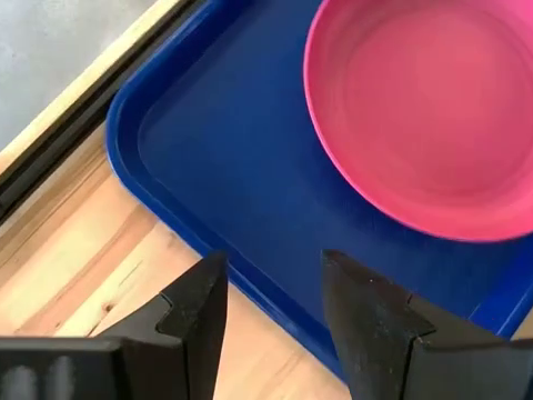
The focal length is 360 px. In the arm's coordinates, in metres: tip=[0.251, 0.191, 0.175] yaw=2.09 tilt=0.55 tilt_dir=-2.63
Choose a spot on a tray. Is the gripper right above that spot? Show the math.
Tray: pixel (219, 160)
Going straight down, the gripper lands at: (259, 273)
Error right in the picture ≈ -0.032 m
Error up in the picture ≈ 0.092 m
Picture right, in the arm's axes = (cos(yaw), sin(yaw)) = (cos(2.09), sin(2.09)) = (-0.496, 0.868)
Picture up, in the arm's axes = (-sin(yaw), cos(yaw)) = (-0.868, -0.496)
Move = error right * picture right + error up * picture up = -0.032 * (-0.496, 0.868) + 0.092 * (-0.868, -0.496) = (-0.064, -0.073) m
New position = tip + move = (0.251, 0.191) + (-0.064, -0.073) = (0.187, 0.118) m
Distance to move = sqrt((-0.064)^2 + (-0.073)^2) = 0.097 m
Lined up (within 0.02 m)? 0.097 >= 0.02, so no
